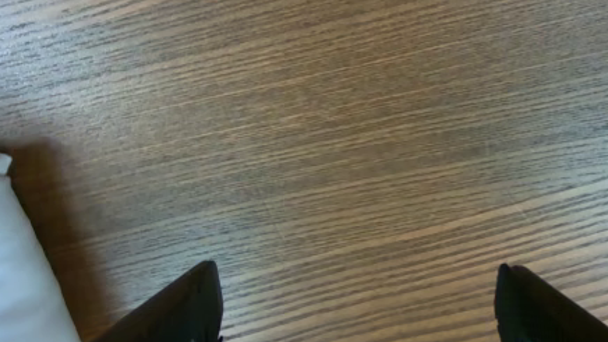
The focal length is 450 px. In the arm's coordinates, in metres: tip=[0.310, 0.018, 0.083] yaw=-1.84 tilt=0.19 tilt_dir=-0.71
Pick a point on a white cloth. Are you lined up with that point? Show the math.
White cloth: pixel (0, 324)
Where the gripper would land: (351, 144)
Error right in the picture ~ -0.127 m
Error up in the picture ~ -0.055 m
Picture right, in the arm's axes = (cos(yaw), sin(yaw)) = (cos(-1.84), sin(-1.84)) = (-0.266, -0.964)
Picture up, in the arm's axes = (-sin(yaw), cos(yaw)) = (0.964, -0.266)
Move = error right * picture right + error up * picture up = -0.127 * (-0.266, -0.964) + (-0.055) * (0.964, -0.266) = (-0.019, 0.137) m
New position = tip + move = (0.310, 0.018) + (-0.019, 0.137) = (0.291, 0.155) m
Distance to move = sqrt((-0.019)**2 + 0.137**2) = 0.138 m
Lined up (within 0.02 m)? 0.138 >= 0.02, so no
